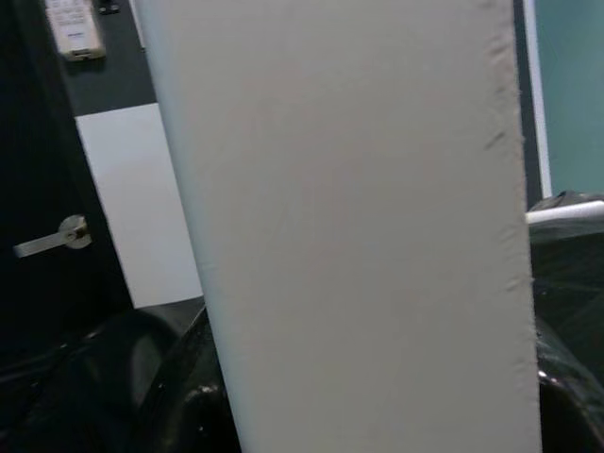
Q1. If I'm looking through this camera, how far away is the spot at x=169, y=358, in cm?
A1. I'd say 6.9 cm.

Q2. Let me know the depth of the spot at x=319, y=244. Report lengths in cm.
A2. About 5.4 cm.

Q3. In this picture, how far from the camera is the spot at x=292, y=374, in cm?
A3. 5.6 cm.

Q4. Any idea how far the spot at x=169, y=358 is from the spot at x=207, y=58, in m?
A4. It's about 0.051 m.

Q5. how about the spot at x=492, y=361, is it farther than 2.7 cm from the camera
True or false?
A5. True

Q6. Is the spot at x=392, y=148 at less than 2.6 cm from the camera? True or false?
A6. False

